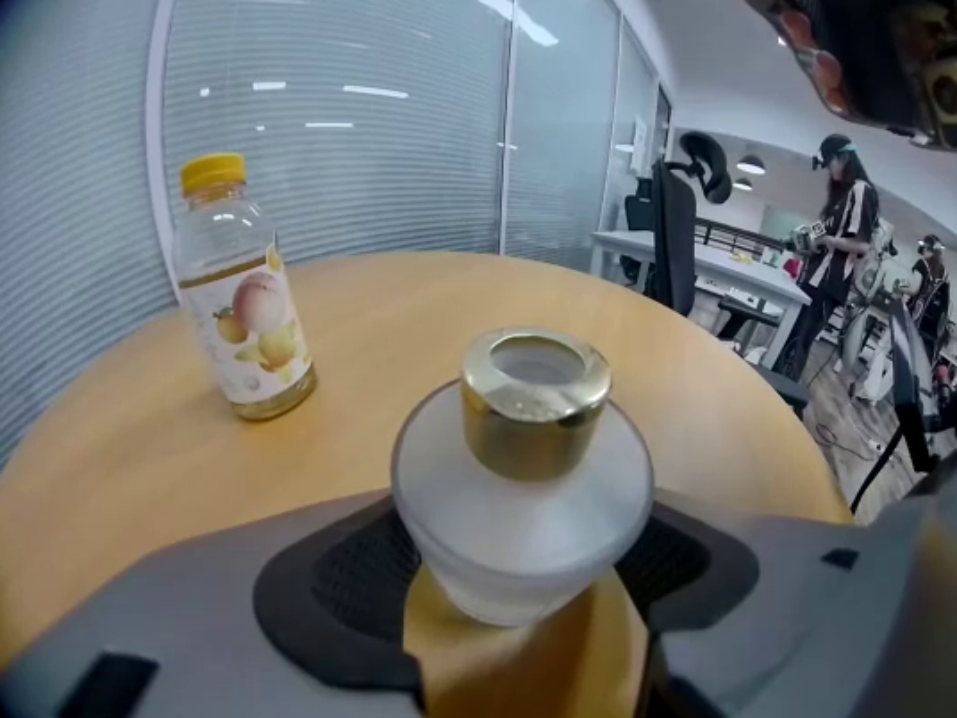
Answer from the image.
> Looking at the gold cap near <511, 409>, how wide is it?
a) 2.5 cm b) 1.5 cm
a
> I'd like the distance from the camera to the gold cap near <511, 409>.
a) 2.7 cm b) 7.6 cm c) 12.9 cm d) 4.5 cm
d
